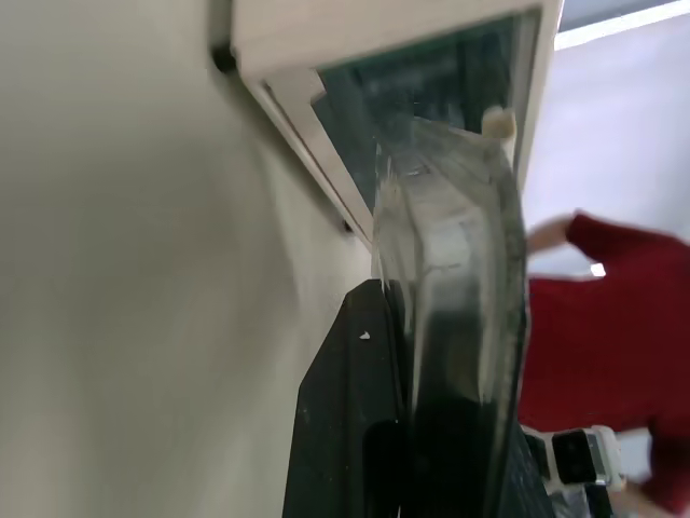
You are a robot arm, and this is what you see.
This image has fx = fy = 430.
I'm trying to tell which is farther from the camera, point x=604, y=437 or point x=616, y=362.
A) point x=604, y=437 B) point x=616, y=362
B) point x=616, y=362

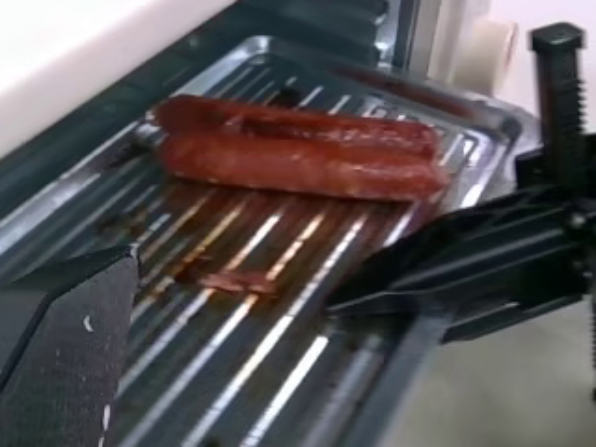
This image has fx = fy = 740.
I'm trying to tell which is farther from the camera, point x=474, y=289 or point x=56, y=254.
A) point x=56, y=254 B) point x=474, y=289
A) point x=56, y=254

